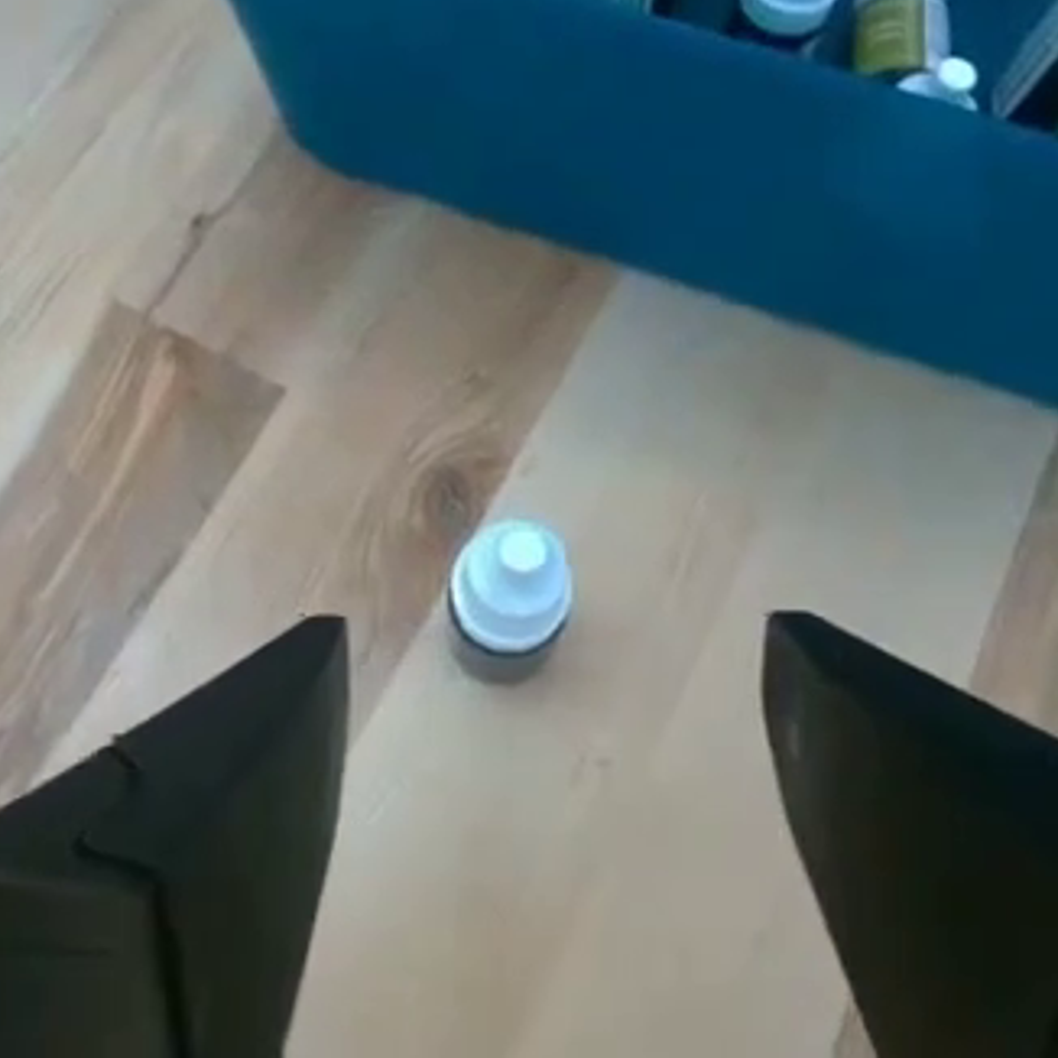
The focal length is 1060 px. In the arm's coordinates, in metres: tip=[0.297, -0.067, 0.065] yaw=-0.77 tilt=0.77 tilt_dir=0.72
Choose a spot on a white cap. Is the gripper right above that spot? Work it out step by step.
White cap: pixel (511, 595)
Where the gripper would land: (497, 778)
Error right in the picture ~ -0.002 m
Error up in the picture ~ 0.018 m
Picture right, in the arm's axes = (cos(yaw), sin(yaw)) = (cos(-0.77), sin(-0.77)) = (0.718, -0.696)
Picture up, in the arm's axes = (-sin(yaw), cos(yaw)) = (0.696, 0.718)
Move = error right * picture right + error up * picture up = -0.002 * (0.718, -0.696) + 0.018 * (0.696, 0.718) = (0.011, 0.014) m
New position = tip + move = (0.297, -0.067) + (0.011, 0.014) = (0.308, -0.053) m
Distance to move = sqrt(0.011**2 + 0.014**2) = 0.018 m
Lined up (within 0.02 m)? 0.018 < 0.02, so yes
